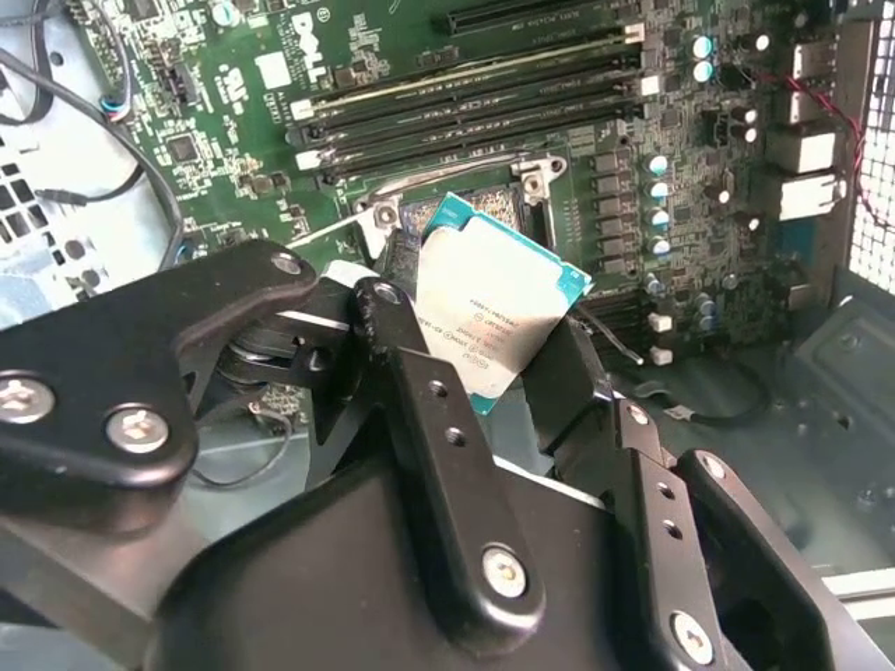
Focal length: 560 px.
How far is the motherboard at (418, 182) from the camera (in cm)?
25.3
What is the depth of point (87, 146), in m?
0.27
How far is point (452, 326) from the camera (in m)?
0.15
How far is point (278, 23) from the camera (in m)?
0.23
